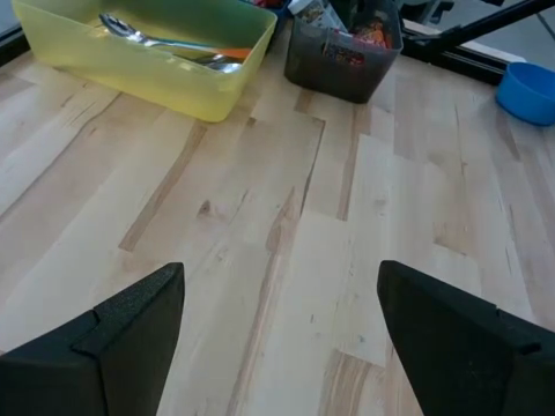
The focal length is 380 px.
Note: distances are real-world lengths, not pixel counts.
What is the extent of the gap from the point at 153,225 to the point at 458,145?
1.332 ft

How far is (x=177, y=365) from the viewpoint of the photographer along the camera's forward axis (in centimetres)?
23.7

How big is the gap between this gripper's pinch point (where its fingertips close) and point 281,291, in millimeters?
190

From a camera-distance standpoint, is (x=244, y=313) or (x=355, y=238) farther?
(x=355, y=238)

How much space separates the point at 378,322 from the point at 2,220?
30.2 cm

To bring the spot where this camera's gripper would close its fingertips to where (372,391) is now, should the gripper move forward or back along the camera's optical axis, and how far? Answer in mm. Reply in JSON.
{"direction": "forward", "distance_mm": 151}

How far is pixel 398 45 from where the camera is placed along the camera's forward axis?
19.36 inches

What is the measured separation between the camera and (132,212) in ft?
1.005

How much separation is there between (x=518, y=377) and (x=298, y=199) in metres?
0.308

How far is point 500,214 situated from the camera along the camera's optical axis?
1.405 ft

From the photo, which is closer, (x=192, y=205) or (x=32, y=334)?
(x=32, y=334)

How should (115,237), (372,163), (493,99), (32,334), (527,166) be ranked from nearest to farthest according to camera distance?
(32,334), (115,237), (372,163), (527,166), (493,99)

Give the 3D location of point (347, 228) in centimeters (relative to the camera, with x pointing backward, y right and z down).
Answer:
(-35.7, 6.5, 1.9)

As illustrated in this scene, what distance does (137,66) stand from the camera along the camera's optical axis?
375mm

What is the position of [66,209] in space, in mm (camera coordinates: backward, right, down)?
(-291, -172, 1)

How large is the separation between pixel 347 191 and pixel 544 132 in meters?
0.395

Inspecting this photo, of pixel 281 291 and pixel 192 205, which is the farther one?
pixel 192 205

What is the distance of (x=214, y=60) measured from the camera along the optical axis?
492 mm

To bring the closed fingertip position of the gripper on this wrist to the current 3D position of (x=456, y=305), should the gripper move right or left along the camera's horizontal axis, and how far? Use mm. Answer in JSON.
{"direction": "right", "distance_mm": 35}

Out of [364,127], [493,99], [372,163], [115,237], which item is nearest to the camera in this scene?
[115,237]

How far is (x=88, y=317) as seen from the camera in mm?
69

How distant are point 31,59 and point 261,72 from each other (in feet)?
0.915

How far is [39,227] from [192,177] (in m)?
0.135

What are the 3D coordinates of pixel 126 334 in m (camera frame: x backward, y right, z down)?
(-0.066, -0.027, 0.023)

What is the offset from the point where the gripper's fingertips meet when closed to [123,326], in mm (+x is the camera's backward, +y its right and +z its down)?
(44, -30, 2)

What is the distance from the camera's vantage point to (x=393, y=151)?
0.460 m

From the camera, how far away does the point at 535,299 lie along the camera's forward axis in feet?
1.168
